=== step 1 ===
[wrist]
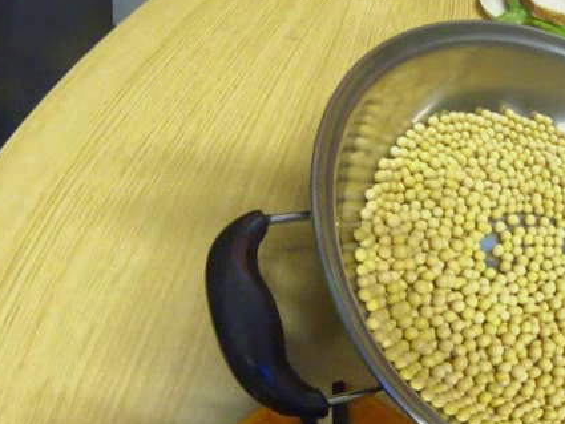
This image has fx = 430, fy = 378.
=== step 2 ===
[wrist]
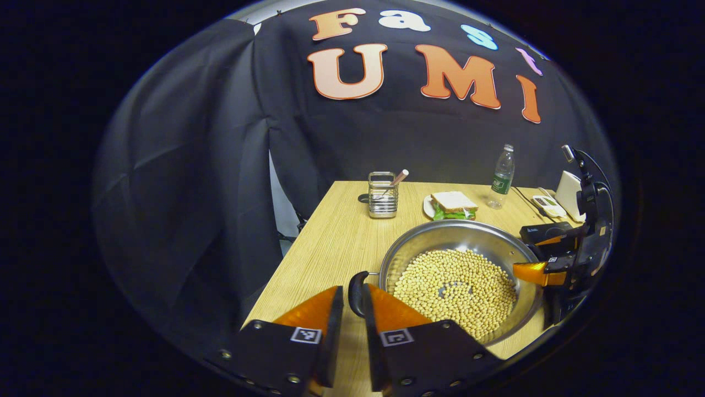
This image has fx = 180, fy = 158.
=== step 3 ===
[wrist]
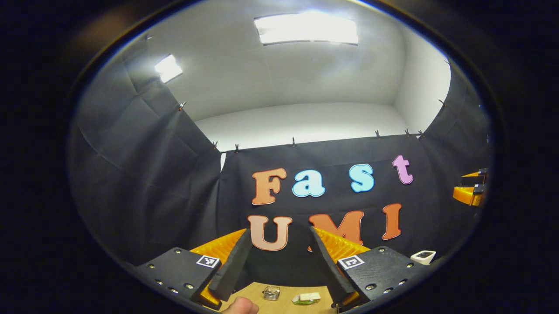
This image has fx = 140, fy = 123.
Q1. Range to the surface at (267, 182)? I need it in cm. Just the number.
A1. 100.2

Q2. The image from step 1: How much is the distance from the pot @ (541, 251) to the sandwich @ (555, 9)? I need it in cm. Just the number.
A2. 25.6

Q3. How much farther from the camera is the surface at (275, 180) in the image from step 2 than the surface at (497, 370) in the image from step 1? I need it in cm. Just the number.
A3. 68.4

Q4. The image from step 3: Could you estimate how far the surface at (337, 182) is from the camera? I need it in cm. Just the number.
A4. 90.8

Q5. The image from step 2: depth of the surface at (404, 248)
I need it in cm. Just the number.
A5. 25.1

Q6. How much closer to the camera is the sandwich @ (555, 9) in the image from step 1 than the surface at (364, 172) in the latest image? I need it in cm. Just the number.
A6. 63.4

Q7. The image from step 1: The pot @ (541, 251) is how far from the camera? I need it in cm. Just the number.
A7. 19.3

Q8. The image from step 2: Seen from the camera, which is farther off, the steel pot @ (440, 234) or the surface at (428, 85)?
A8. surface at (428, 85)

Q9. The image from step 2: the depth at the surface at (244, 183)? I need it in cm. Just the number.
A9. 58.9

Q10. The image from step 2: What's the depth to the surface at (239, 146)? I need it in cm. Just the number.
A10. 54.4

